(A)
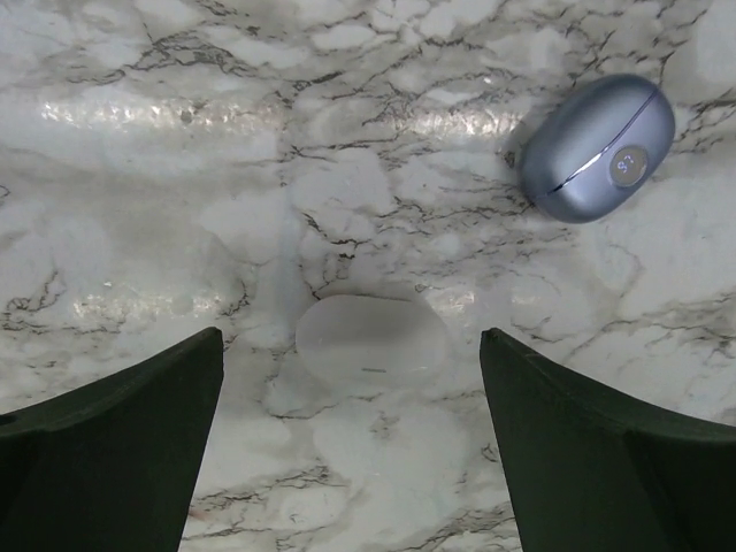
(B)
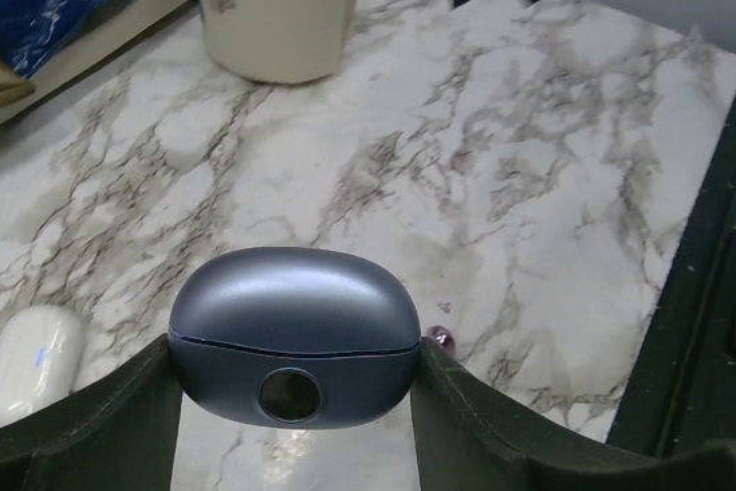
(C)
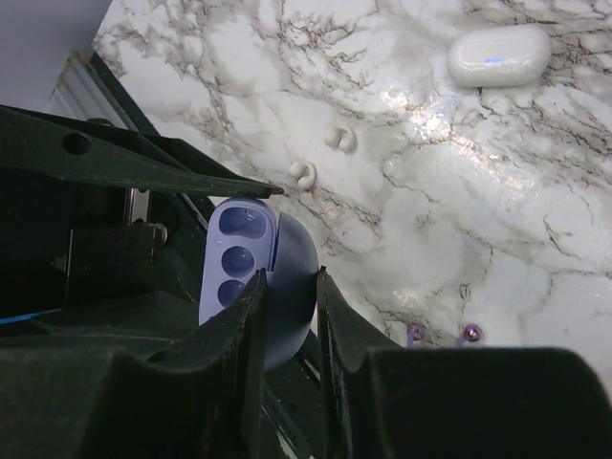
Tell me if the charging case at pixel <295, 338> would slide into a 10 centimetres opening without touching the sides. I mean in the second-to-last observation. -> Yes.
